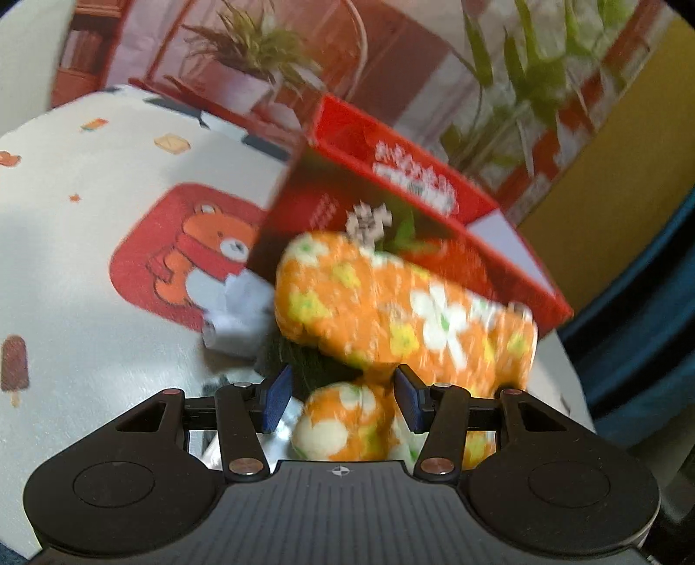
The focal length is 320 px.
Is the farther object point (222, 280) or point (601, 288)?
point (601, 288)

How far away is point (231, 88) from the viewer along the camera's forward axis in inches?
20.49

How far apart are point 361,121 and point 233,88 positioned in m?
0.350

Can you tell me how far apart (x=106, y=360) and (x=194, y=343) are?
0.198 feet

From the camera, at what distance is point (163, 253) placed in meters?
0.221

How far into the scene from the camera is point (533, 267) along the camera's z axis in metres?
0.334

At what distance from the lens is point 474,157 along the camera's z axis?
60.9cm

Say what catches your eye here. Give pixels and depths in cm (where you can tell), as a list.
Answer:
- orange flowered oven mitt (404, 313)
- open red strawberry box (391, 208): 20.0 cm
- white cloth (239, 313): 19.5 cm

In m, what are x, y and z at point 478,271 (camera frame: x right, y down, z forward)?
(0.103, -0.016, 0.233)

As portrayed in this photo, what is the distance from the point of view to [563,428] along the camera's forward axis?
0.067m

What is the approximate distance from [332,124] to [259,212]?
14.5 cm

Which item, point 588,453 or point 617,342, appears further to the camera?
point 617,342

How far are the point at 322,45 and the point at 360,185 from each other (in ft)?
1.585

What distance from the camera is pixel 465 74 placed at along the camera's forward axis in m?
0.493

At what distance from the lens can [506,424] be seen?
7.3 centimetres

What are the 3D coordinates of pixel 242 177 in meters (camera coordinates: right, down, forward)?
(-0.119, -0.134, 0.351)

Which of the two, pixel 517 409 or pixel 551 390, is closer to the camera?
pixel 517 409

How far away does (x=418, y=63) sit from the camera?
1.602ft
